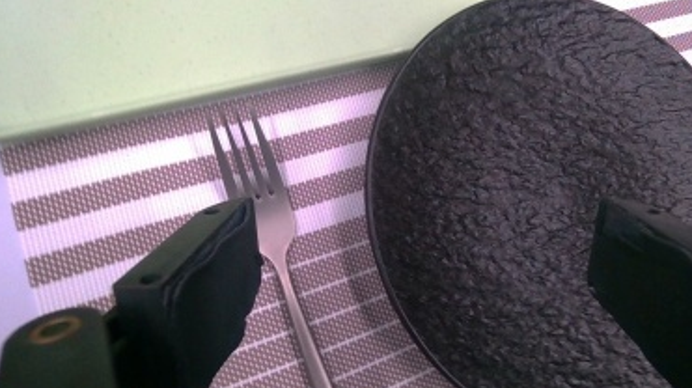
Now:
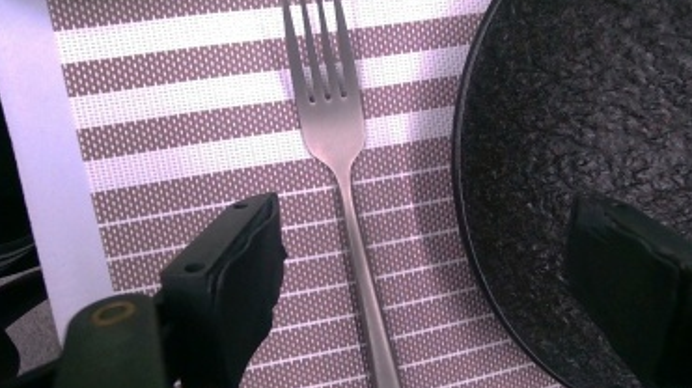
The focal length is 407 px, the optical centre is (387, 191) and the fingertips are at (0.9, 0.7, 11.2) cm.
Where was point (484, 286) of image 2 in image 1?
[415, 337]
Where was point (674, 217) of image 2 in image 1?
[569, 251]
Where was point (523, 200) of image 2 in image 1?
[438, 257]
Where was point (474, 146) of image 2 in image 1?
[386, 218]
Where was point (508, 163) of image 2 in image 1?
[418, 228]
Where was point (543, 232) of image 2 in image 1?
[462, 282]
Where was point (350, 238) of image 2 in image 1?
[293, 318]
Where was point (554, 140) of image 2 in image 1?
[455, 203]
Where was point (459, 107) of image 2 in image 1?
[368, 188]
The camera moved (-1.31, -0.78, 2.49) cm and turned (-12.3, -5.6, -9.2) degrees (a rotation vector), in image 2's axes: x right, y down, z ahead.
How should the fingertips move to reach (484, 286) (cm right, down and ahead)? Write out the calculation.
In image 1: (415, 337)
Lens distortion: small
Corrected for the turn = (415, 337) rotated by (12.3, 5.6, 9.2) degrees = (437, 251)
Disparity in x = 437 − 484 = -47 px
Pixels from centre = 437 − 387 = 50 px
Depth = (focal length × move right − pixels from centre × move ahead) ÷ disparity = (407 × (-1.31) − 50 × 2.49) ÷ (-47) = (-533.17 − 124.5) ÷ (-47) = -657.67 ÷ (-47) = 14.0 cm
Right of the camera = (x − centre x) × depth ÷ focal length = (484 − 387) × 14.0 ÷ 407 = 3.3 cm
Down from the camera = (y − centre y) × depth ÷ focal length = (286 − 191) × 14.0 ÷ 407 = 3.3 cm
From the fingertips = (right, down, depth) − fingertips = (3.3, 3.3, 14.0) − (0.9, 0.7, 11.2) = (2.4, 2.6, 2.8) cm
Is that point where the fingertips would close? no
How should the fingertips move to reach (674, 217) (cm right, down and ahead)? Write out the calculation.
In image 1: (569, 251)
Lens distortion: small
Corrected for the turn = (569, 251) rotated by (12.3, 5.6, 9.2) degrees = (610, 197)
Disparity in x = 610 − 674 = -64 px
Pixels from centre = 610 − 387 = 223 px
Depth = (focal length × move right − pixels from centre × move ahead) ÷ disparity = (407 × (-1.31) − 223 × 2.49) ÷ (-64) = (-533.17 − 555.27) ÷ (-64) = -1088.44 ÷ (-64) = 17.0 cm
Right of the camera = (x − centre x) × depth ÷ focal length = (674 − 387) × 17.0 ÷ 407 = 12.0 cm
Down from the camera = (y − centre y) × depth ÷ focal length = (217 − 191) × 17.0 ÷ 407 = 1.1 cm
From the fingertips = (right, down, depth) − fingertips = (12.0, 1.1, 17.0) − (0.9, 0.7, 11.2) = (11.1, 0.4, 5.8) cm
Is that point where the fingertips would close? no
